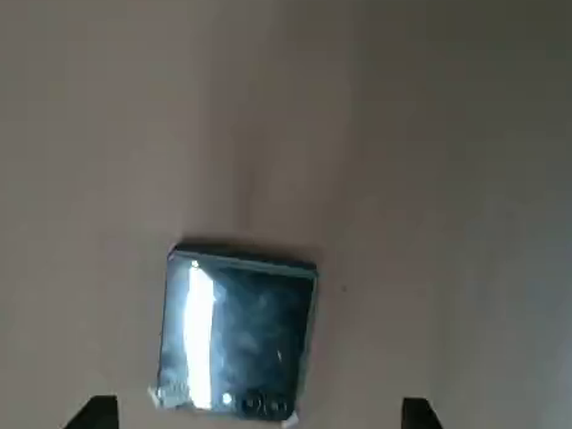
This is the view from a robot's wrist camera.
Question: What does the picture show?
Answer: A dark, glossy, square device that looks like a folded flip phone lies on a plain brownish-grey surface, with two dark gripper tips at the bottom edge.

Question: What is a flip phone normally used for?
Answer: It is normally used for making calls and sending messages.

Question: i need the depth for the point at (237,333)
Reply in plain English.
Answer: Depth: 23.9 cm.

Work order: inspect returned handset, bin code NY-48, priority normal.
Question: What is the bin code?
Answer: The bin code is NY-48.

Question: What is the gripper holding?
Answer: The gripper isn't holding anything.

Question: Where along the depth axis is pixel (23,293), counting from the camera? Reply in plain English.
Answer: Roughly 25.1 cm from the viewpoint.

